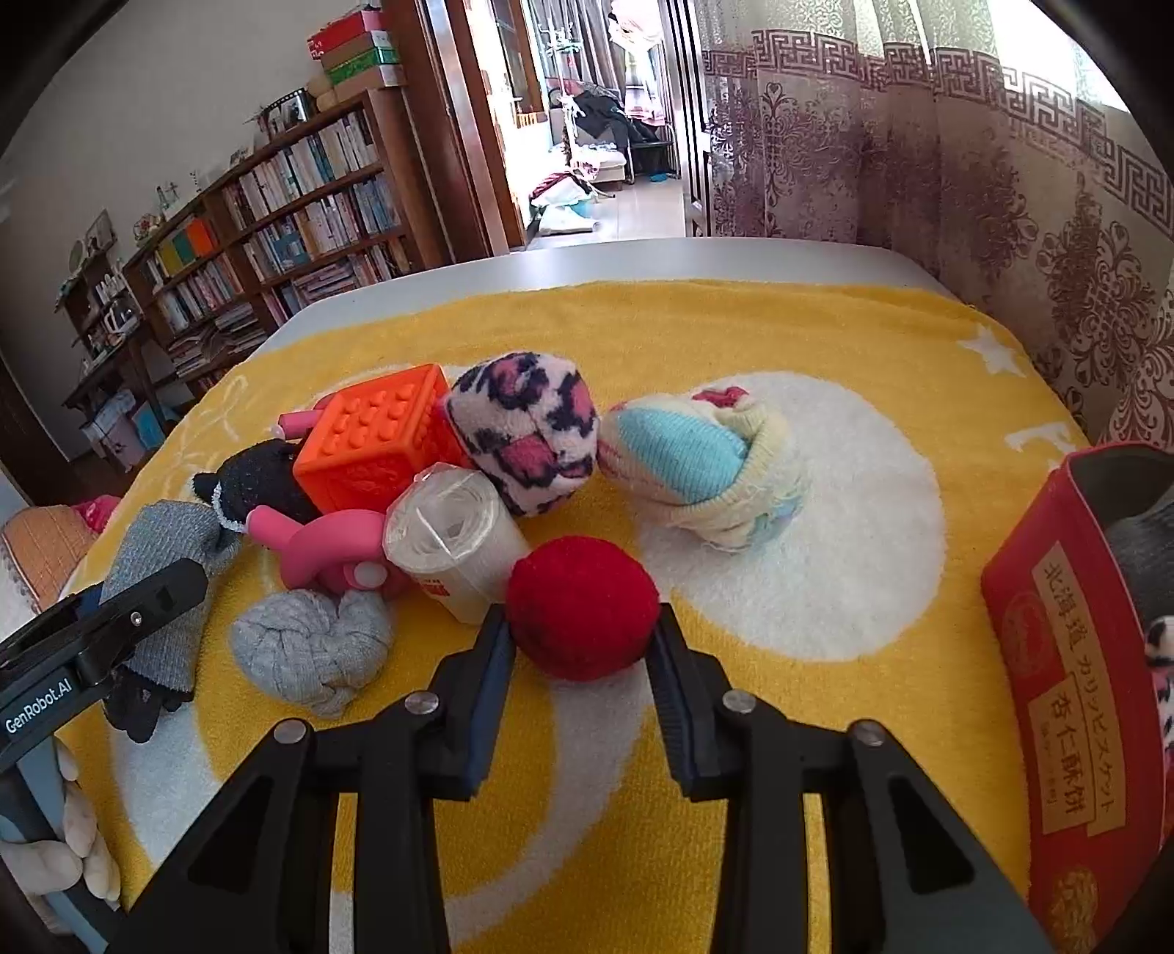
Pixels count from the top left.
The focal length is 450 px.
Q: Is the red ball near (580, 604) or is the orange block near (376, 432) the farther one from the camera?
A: The orange block
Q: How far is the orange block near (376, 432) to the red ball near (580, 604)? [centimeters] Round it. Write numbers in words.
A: Ten centimetres
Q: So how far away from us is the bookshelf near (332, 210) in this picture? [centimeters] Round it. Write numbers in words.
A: One hundred fourteen centimetres
